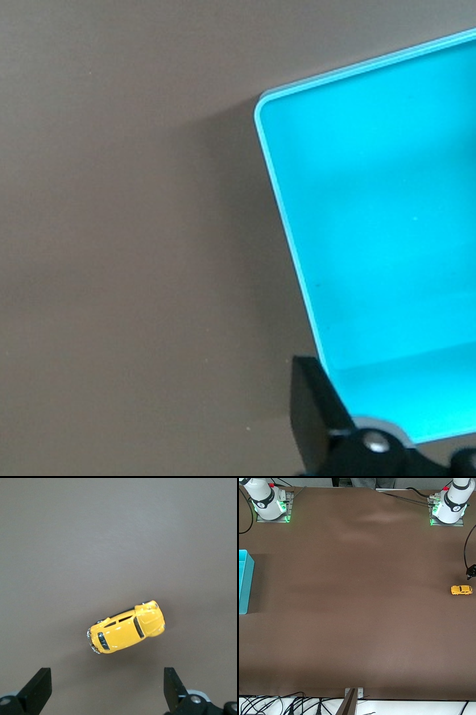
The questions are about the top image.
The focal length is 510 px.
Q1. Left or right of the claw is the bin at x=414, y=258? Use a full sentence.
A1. To reach the bin at x=414, y=258, the hand has to go right.

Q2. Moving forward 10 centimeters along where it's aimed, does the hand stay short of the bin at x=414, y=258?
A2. Yes

